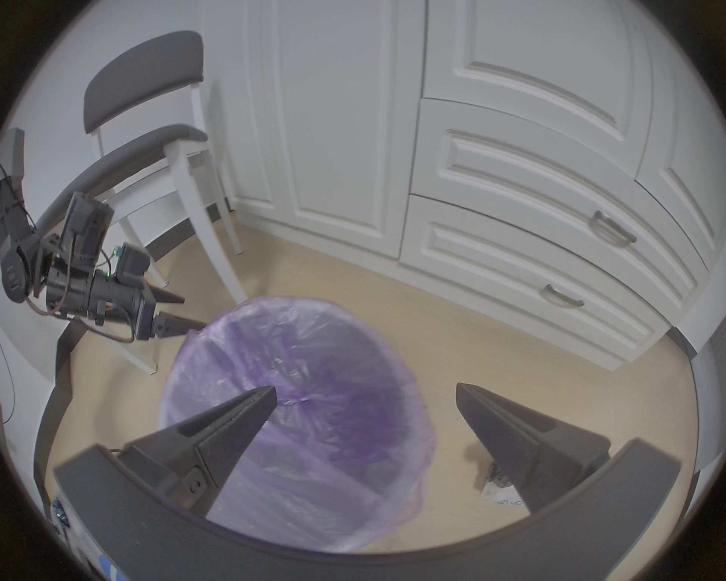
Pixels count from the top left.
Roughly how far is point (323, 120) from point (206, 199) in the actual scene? It's about 91.9 centimeters.
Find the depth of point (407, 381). Approximately 15.0 centimeters.
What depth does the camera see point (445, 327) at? I'd say 46.5 centimeters.
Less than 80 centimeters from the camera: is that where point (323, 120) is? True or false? true
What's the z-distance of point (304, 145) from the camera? Point (304, 145) sits about 40.4 centimeters away.
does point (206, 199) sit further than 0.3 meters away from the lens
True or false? true
